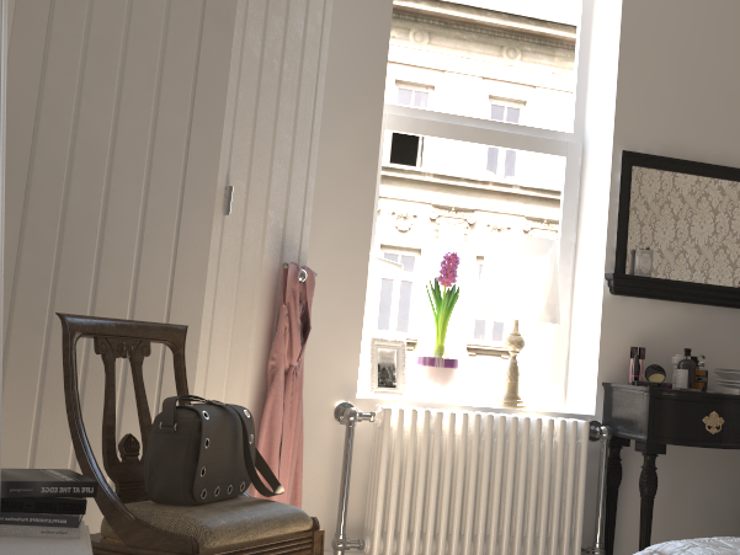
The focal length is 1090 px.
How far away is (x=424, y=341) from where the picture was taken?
426cm

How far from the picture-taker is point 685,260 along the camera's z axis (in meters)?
4.30

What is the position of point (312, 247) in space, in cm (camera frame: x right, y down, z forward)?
(-21, -11, 389)

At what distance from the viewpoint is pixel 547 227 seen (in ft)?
14.5

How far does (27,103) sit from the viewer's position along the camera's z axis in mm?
3024

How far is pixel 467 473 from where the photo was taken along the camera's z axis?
389cm

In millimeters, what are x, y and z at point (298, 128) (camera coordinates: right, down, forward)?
(-231, -484, 3512)

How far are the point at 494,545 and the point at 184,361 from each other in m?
1.50

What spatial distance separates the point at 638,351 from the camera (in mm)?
4233

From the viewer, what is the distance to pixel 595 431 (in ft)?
13.3

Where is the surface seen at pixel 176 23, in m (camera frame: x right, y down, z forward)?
(-0.56, -0.74, 3.14)

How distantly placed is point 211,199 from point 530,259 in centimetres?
141

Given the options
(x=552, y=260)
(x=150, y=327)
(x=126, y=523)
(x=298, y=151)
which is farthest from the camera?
(x=552, y=260)

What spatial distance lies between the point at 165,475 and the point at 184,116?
1.13 metres

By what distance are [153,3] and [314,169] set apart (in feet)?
2.57

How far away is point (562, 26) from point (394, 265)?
129cm

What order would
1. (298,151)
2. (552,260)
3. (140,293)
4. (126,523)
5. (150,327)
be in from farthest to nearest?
(552,260) > (298,151) > (140,293) > (150,327) > (126,523)

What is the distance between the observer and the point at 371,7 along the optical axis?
3.99 meters

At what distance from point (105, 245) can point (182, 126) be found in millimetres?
406

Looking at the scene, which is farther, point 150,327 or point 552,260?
point 552,260

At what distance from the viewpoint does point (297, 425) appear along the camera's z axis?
3.54m

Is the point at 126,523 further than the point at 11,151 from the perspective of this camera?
No

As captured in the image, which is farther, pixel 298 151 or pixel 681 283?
pixel 681 283
